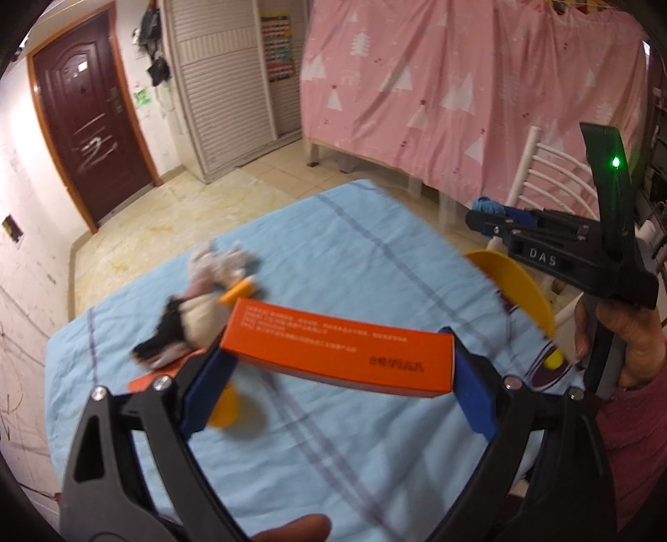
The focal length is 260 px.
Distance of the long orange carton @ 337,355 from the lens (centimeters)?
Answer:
Approximately 9.1 centimeters
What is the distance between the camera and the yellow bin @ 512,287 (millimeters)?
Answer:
Approximately 405 millimeters
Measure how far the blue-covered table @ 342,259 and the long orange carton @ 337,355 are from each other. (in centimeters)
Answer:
Approximately 18.2 centimeters
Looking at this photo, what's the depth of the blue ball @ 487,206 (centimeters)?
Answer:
Approximately 19.3 centimeters
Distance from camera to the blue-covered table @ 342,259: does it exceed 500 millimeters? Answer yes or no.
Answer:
No
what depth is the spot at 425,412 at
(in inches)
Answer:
Approximately 6.2 inches
